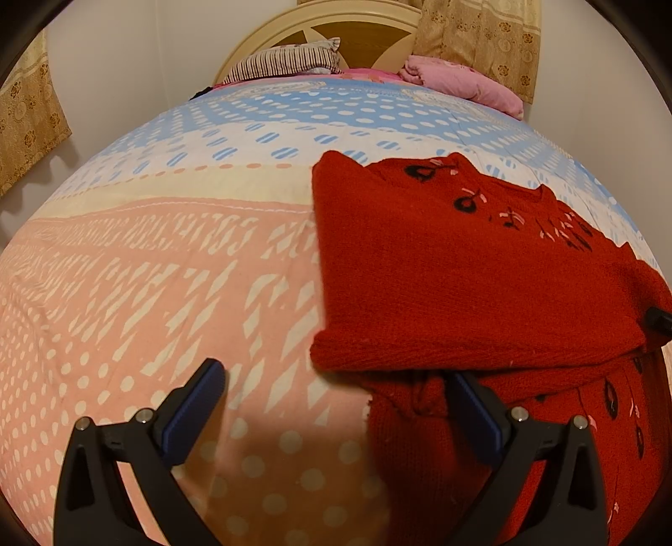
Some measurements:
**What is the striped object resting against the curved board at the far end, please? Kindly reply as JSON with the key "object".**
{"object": "pillow"}

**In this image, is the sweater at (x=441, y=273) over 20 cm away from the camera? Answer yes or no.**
No

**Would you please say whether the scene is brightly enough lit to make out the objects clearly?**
Yes, it's well lit

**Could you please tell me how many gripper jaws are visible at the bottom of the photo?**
Two gripper jaws

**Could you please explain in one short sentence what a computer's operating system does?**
It manages the computer's hardware and lets other programs run on it.

